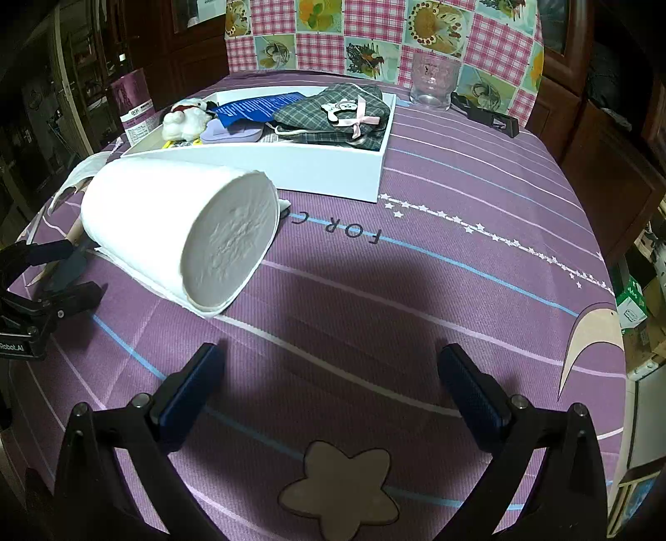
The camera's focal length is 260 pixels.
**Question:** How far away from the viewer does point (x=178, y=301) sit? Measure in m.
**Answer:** 0.11

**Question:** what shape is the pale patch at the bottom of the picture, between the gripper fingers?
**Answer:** a rounded five-pointed star

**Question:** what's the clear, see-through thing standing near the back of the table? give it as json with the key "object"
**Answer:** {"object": "glass"}

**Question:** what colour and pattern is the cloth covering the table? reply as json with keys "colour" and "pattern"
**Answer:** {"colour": "purple", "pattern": "striped"}

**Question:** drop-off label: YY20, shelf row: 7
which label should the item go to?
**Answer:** it should go to the drop-off labelled YY20.

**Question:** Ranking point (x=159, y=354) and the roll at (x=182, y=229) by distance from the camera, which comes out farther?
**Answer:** point (x=159, y=354)

